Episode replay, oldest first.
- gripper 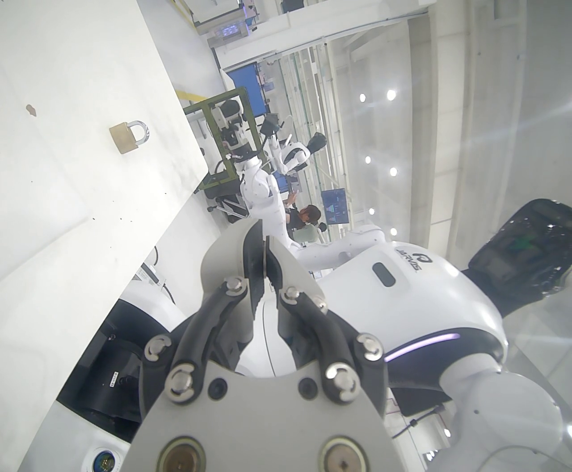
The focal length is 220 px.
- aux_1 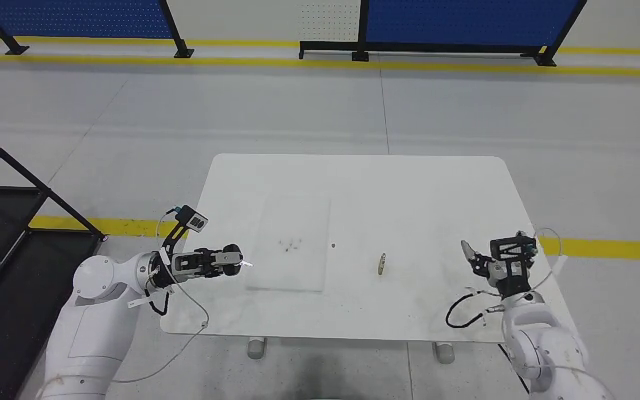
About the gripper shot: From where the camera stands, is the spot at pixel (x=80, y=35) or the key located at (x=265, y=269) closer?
the key located at (x=265, y=269)
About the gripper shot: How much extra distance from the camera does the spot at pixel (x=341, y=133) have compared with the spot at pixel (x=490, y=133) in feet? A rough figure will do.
7 feet
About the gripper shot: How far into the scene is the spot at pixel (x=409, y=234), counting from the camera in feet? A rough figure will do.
16 feet
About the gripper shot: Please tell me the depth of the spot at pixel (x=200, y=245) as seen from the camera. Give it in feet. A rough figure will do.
6 feet
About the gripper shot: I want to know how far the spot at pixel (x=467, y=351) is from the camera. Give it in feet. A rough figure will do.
1 foot
